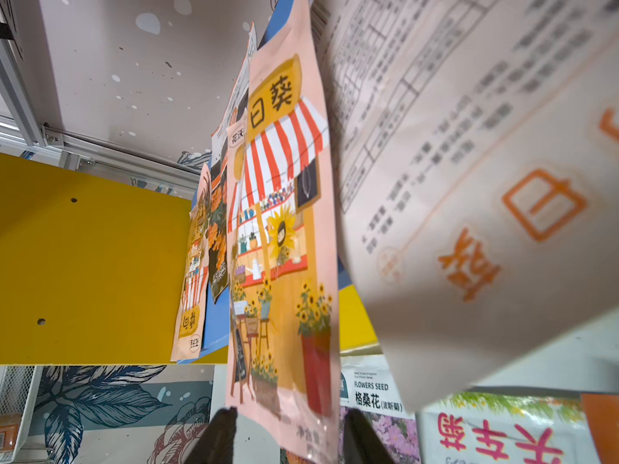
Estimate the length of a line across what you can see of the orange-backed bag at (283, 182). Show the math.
Actual size ≈ 17.3 cm
Edges: (282, 447), (284, 25)
Apparent size = √((284 − 282)² + (447 − 25)²) = 422 px
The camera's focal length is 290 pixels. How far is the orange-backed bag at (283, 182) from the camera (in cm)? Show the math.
Distance from the camera = focal length × actual size / apparent size = 290 × 17.3 / 422 = 11.9 cm
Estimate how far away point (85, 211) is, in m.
0.329
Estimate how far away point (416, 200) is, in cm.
7.1
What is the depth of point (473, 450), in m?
0.181
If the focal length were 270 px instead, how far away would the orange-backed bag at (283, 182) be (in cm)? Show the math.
Distance from the camera = focal length × actual size / apparent size = 270 × 17.3 / 422 = 11.1 cm
